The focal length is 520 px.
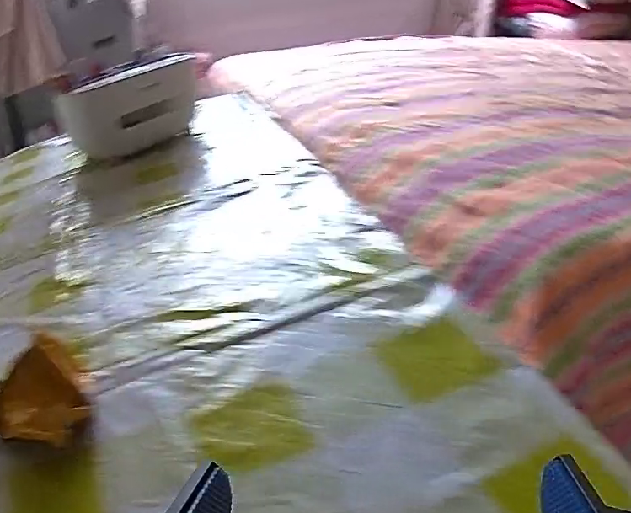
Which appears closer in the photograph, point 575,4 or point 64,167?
point 64,167

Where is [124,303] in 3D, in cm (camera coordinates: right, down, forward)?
(-14.4, 3.2, 37.0)

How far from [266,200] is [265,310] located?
182mm

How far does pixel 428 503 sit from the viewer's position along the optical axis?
201mm

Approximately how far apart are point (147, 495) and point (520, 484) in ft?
0.58

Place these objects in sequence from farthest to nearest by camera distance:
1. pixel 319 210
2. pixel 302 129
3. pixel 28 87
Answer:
1. pixel 28 87
2. pixel 302 129
3. pixel 319 210

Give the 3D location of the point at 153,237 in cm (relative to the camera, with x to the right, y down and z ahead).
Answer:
(-14.8, -2.0, 45.9)

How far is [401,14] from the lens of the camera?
2.70 meters

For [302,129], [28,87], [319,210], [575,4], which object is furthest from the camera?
[575,4]

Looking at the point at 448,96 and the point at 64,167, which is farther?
the point at 448,96

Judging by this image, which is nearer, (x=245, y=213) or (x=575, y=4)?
(x=245, y=213)

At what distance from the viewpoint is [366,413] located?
25.3cm

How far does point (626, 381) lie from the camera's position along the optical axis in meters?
0.37

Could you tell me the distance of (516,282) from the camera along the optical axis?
364 millimetres

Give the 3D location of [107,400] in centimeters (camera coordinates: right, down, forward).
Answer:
(-12.5, 8.0, 28.0)

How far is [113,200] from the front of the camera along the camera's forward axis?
56.0cm

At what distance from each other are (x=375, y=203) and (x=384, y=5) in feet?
8.32

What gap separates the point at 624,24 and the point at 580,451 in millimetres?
2705

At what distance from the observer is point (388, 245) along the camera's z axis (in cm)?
40.2

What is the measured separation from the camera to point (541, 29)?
2.28m

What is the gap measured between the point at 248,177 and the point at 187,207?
0.08 metres

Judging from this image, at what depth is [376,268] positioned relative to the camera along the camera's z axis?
373 mm

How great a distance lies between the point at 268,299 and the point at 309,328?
46 mm
